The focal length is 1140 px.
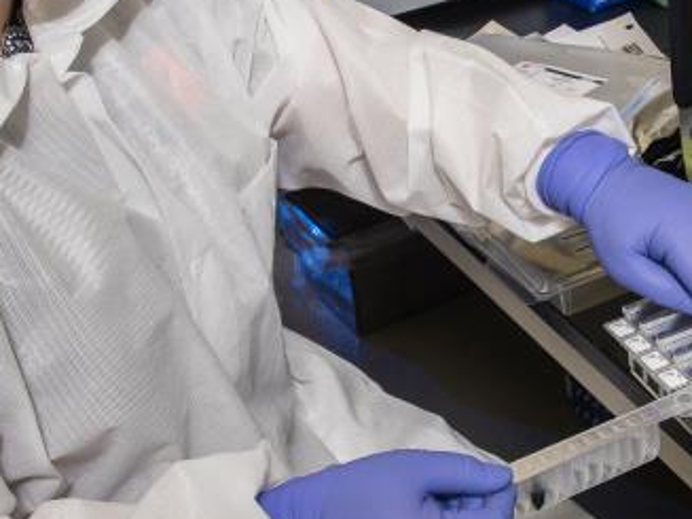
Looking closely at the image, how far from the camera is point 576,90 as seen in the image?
1.33m

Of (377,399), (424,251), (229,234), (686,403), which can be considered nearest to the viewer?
(686,403)

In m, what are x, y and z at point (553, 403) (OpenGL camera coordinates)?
(0.37, -0.25, -2.00)

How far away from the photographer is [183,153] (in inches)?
40.1

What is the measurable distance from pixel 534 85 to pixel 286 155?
284 mm

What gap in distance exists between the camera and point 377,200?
1.23 meters

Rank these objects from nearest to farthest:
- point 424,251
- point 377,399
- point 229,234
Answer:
point 229,234 < point 377,399 < point 424,251

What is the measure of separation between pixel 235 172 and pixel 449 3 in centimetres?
75

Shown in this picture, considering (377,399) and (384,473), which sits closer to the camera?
(384,473)

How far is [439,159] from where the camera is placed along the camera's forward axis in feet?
3.75

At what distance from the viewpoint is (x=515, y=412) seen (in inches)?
78.8

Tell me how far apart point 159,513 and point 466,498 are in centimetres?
24

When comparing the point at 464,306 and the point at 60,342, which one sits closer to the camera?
the point at 60,342

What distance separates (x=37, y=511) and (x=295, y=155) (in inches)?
20.8

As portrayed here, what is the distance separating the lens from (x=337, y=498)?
2.75ft

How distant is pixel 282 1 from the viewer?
3.77 ft

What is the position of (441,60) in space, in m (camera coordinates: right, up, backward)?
(0.10, 0.20, -1.14)

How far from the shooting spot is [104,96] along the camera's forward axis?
1.00m

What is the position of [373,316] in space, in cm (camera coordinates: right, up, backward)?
(5, -11, -220)

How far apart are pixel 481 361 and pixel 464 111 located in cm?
106

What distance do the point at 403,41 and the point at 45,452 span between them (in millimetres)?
541

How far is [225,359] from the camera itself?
3.41 ft
